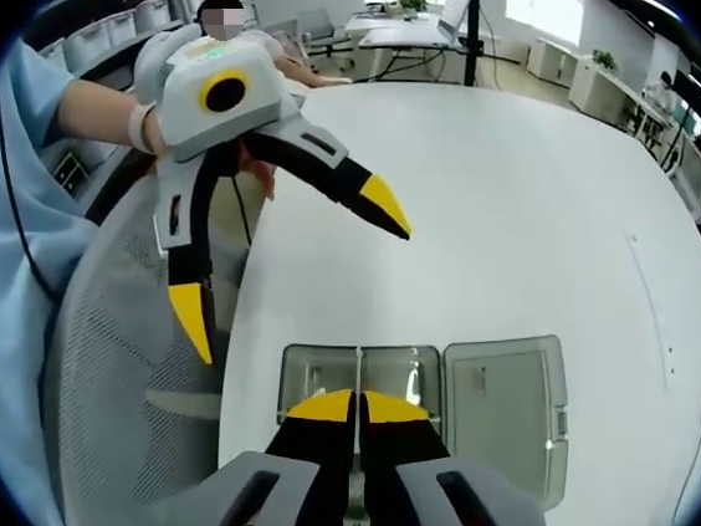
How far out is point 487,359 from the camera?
0.582ft

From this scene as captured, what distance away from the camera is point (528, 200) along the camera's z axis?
0.293 meters

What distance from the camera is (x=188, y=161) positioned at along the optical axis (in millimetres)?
132

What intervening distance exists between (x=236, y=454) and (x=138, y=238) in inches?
8.71

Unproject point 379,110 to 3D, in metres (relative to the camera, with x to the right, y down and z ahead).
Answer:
(0.055, -0.299, 0.450)

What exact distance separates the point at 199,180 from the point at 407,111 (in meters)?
0.434

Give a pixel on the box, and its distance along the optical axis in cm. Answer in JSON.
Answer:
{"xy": [313, 373], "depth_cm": 21.6}

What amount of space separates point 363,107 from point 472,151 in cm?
23.8

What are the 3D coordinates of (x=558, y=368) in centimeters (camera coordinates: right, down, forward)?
(17.6, 8.7, 15.8)

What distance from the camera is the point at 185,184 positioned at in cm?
13.1

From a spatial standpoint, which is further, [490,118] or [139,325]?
[490,118]

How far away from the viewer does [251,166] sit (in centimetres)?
19.9

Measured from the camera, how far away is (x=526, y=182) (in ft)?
1.024

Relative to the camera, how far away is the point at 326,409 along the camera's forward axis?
0.086 metres

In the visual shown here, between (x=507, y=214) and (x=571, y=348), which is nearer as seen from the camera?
(x=571, y=348)

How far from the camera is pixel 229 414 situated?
0.200 meters

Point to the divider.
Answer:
[359, 366]

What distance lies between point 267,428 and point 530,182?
0.449 metres
